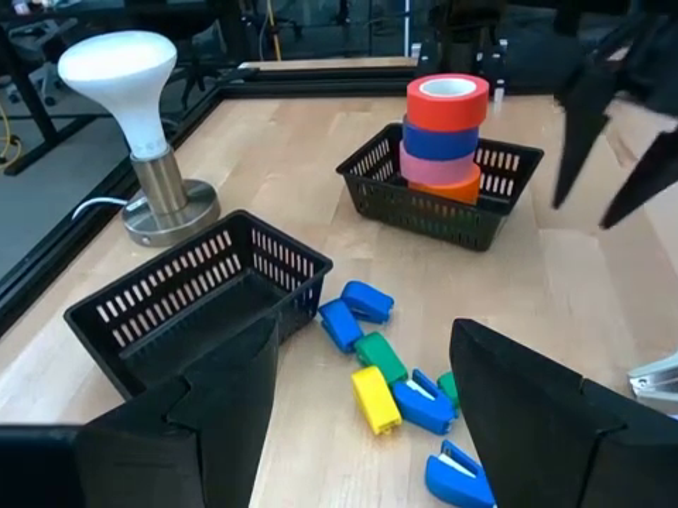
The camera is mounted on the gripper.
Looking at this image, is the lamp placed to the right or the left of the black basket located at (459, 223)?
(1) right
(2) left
(2)
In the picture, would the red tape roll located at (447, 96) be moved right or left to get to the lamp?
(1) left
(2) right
(1)
